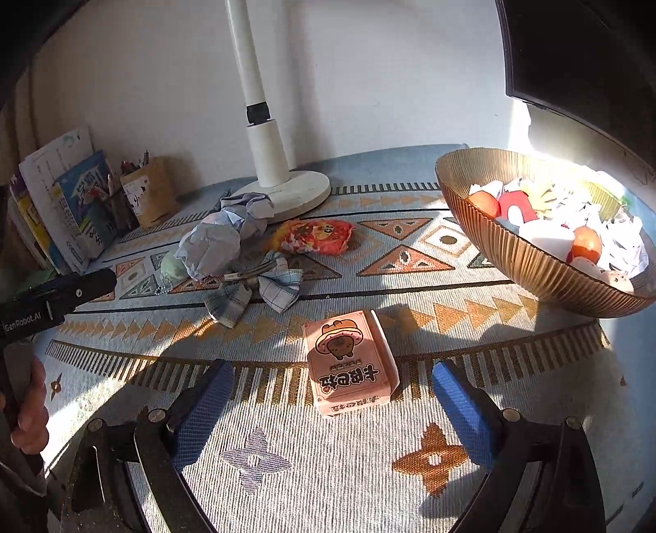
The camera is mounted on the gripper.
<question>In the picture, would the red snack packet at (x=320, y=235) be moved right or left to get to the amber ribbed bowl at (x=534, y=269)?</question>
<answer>Right</answer>
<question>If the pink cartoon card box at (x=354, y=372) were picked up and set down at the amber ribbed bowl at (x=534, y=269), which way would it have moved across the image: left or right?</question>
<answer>Right</answer>
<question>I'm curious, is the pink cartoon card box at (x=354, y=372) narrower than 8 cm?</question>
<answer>Yep</answer>
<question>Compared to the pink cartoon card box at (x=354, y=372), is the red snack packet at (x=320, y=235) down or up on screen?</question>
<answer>Up</answer>
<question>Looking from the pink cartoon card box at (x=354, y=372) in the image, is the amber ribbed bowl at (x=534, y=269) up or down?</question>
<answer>Up</answer>
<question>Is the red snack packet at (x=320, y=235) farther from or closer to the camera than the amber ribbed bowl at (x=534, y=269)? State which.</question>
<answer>Farther</answer>
